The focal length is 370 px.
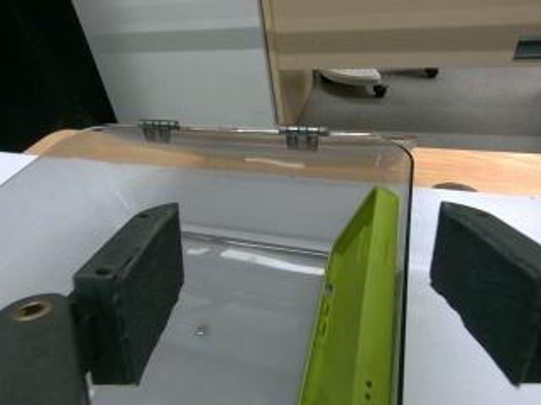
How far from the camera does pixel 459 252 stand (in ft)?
0.281

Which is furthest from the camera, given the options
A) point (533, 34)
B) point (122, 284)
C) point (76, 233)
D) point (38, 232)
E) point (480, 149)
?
point (480, 149)

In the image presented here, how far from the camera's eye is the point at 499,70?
1.852m

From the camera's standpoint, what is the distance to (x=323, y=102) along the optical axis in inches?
72.50

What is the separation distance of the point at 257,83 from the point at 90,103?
2.264 ft

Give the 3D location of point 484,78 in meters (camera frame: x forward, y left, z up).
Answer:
(1.811, -1.074, 0.623)

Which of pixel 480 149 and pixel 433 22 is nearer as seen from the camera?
pixel 433 22

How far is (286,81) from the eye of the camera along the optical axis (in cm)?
148.1

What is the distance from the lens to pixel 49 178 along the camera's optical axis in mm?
249

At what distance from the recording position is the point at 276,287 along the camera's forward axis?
256 millimetres

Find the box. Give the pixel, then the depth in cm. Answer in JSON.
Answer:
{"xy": [257, 210], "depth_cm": 31.8}

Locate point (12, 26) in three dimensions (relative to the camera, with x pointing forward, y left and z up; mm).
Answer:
(1210, 845, 580)

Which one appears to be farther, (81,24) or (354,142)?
(81,24)

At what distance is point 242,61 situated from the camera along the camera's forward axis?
4.481 feet

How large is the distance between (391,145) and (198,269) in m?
0.166

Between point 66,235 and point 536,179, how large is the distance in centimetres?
40.2

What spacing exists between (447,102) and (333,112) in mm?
520

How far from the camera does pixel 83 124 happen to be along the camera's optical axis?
1.499 m

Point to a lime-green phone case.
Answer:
[350,311]
